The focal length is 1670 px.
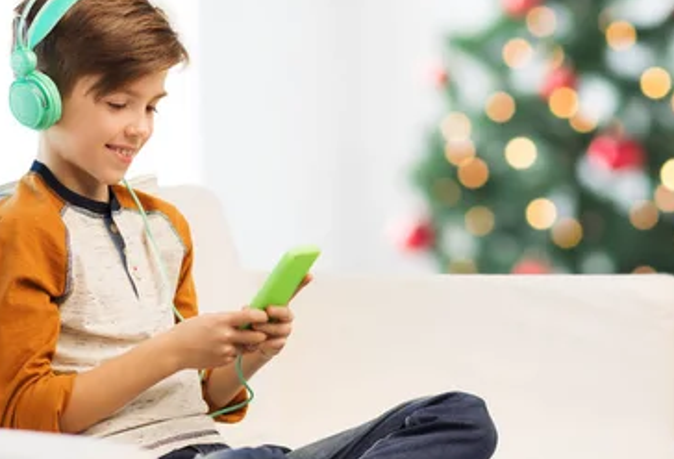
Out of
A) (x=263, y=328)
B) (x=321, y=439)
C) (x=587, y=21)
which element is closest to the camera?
(x=263, y=328)

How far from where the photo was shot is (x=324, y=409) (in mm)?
2628

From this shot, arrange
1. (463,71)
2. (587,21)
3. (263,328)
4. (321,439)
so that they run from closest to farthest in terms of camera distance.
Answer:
1. (263,328)
2. (321,439)
3. (587,21)
4. (463,71)

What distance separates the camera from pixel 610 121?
3.86m

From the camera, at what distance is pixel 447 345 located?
261cm

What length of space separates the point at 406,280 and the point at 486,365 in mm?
183

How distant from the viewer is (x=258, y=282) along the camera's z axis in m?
2.68

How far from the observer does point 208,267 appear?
2.61 metres

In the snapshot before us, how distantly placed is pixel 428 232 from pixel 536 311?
1.46 meters

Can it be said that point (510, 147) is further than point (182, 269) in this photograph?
Yes

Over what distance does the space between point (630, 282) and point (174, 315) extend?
77 centimetres

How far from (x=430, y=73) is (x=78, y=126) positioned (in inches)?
84.1

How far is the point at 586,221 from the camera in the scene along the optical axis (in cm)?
389

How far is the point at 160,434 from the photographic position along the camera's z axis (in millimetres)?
1976

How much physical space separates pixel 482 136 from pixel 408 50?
1.01 metres

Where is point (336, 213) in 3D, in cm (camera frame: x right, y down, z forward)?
(0, -5, 502)

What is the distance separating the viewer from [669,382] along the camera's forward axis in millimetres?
2502

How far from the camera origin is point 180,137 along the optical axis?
4268mm

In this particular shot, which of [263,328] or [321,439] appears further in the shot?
[321,439]

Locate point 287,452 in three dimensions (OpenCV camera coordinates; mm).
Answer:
(-63, 286, 2149)

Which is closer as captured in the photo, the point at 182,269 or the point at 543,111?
the point at 182,269

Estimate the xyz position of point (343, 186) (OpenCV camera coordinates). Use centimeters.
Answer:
(2, -13, 503)

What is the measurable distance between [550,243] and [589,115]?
0.34 metres
